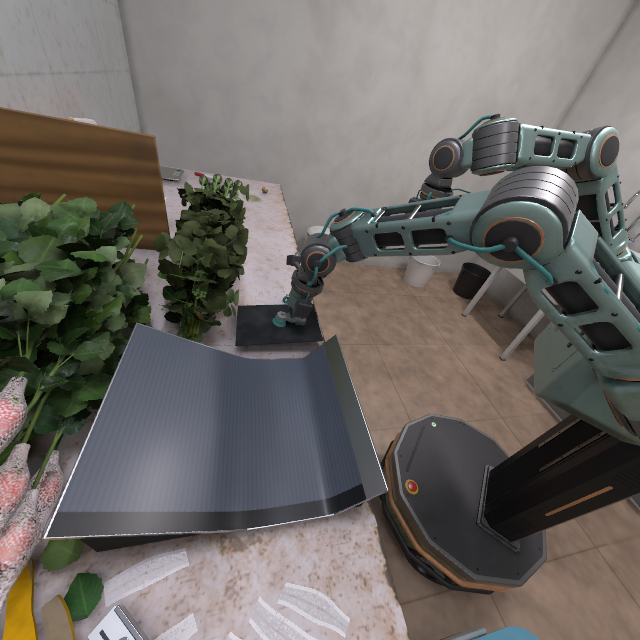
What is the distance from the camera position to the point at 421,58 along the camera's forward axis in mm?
1793

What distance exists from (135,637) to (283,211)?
129.7 cm

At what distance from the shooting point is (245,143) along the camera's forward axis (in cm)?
191.5

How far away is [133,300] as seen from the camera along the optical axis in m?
0.552

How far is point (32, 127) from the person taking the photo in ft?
1.979

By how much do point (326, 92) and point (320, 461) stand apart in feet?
7.209

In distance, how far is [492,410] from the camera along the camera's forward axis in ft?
5.443

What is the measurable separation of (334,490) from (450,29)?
2571 mm

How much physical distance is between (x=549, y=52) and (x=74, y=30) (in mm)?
2752

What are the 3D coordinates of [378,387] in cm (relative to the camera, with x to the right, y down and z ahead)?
(34.1, 39.3, 161.6)

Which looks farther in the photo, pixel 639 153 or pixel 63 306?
pixel 639 153

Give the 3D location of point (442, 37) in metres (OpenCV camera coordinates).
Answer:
(0.771, -1.778, 1.745)

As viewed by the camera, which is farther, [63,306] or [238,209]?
[238,209]

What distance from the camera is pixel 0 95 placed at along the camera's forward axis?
75.3 centimetres

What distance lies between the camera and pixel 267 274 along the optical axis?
854mm

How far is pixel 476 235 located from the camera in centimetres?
34.4

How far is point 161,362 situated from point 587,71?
10.832 feet

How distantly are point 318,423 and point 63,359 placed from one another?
381mm

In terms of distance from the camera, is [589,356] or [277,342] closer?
[589,356]

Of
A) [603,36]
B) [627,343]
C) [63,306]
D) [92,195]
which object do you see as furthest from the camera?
[603,36]

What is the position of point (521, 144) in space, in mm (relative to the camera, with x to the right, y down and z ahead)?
(364, -317, 501)

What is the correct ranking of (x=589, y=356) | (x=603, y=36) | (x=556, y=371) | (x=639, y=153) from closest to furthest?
(x=589, y=356)
(x=556, y=371)
(x=639, y=153)
(x=603, y=36)

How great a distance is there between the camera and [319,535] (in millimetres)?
384
